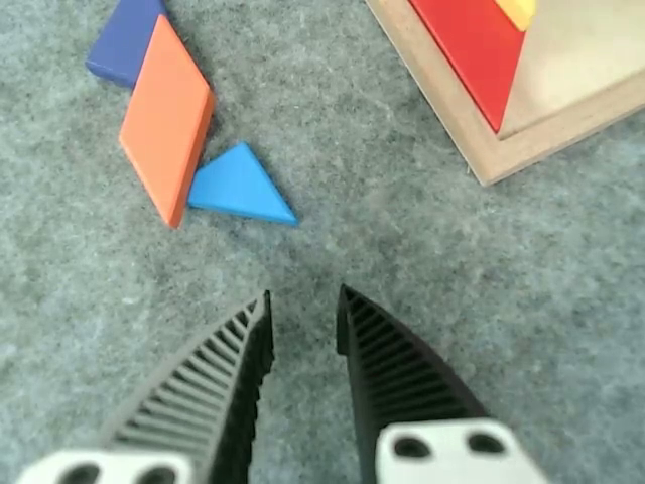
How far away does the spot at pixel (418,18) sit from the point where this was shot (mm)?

164

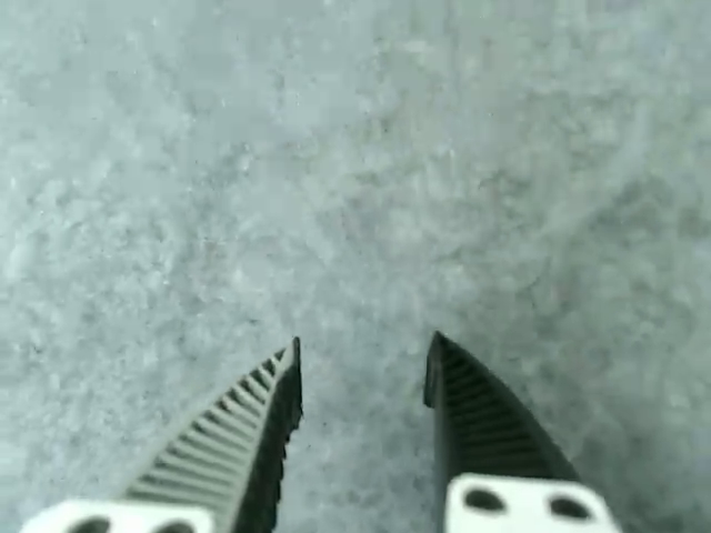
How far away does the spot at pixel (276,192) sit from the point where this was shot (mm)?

181

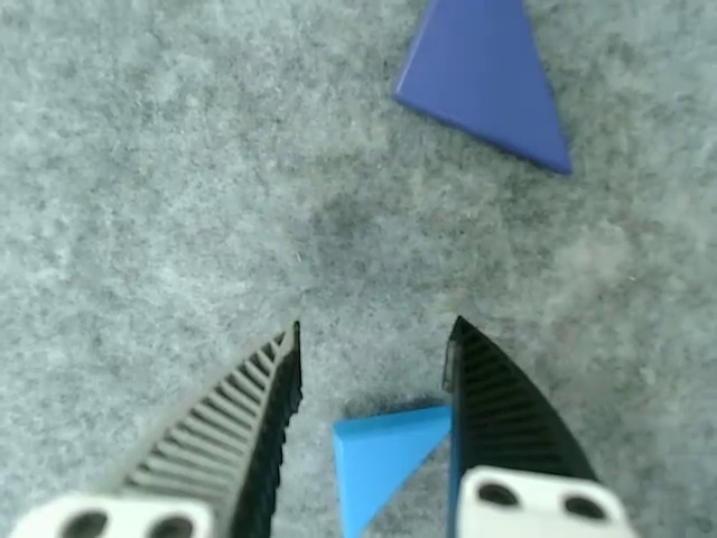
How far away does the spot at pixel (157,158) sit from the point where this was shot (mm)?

128

